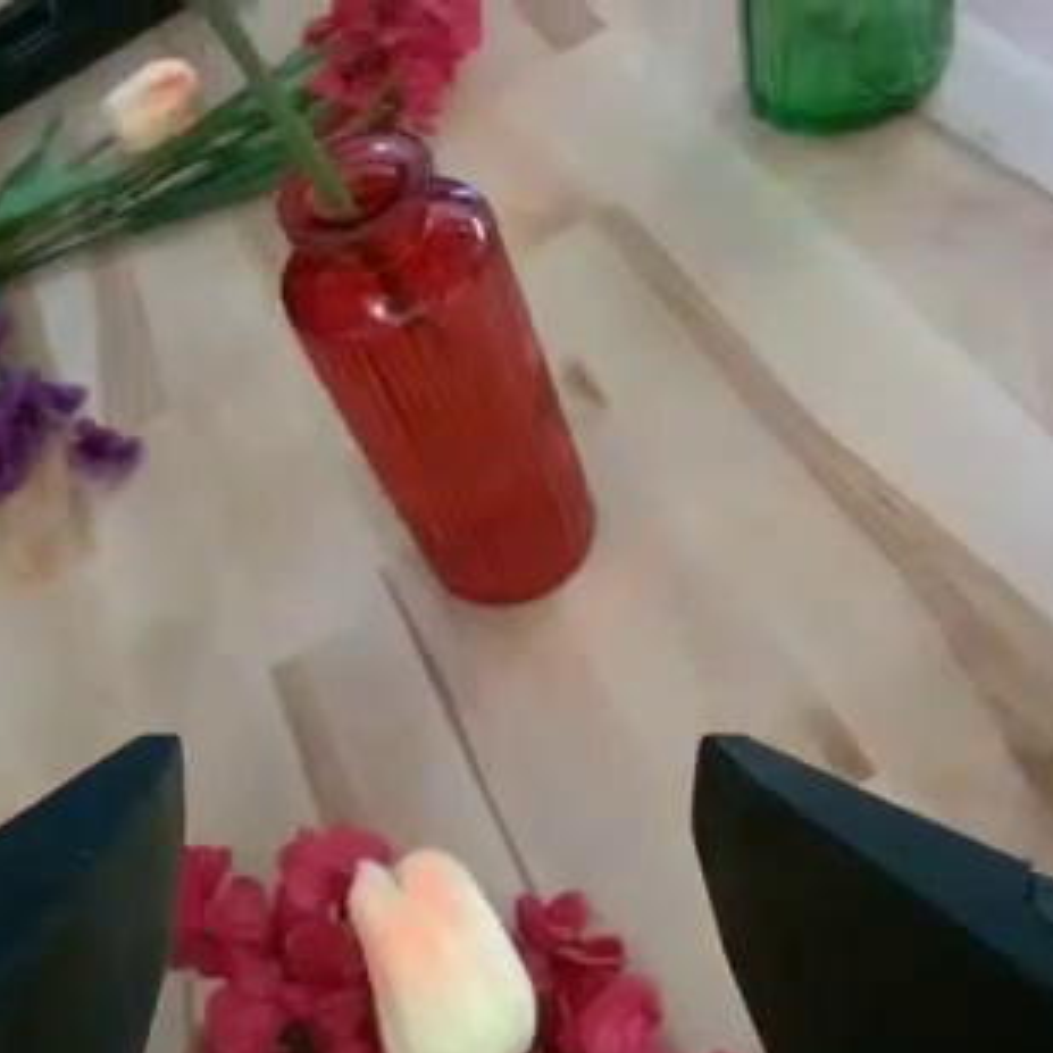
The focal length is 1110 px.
Q1. If the cream tulip @ 448,972 should be pushed toward the green vase @ 850,56, do the fingers go on its left or right side in the camera image?
A1. left

Q2. In the camera's view, which way would the red vase @ 403,287 need to slide to line up with the green vase @ 850,56: right or left?
A2. right

Q3. If a loop walks image rows from top to bottom, which of the green vase @ 850,56 or the red vase @ 403,287 does it hit first?
A3. the green vase

